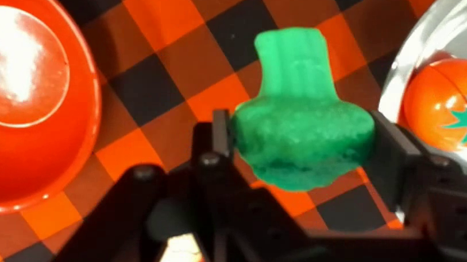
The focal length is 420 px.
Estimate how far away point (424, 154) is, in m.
0.130
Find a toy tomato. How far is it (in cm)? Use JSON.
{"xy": [454, 101], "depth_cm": 24.4}
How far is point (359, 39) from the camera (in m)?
0.284
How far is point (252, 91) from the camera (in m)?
0.302
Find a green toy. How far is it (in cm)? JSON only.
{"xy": [304, 132], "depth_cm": 14.2}
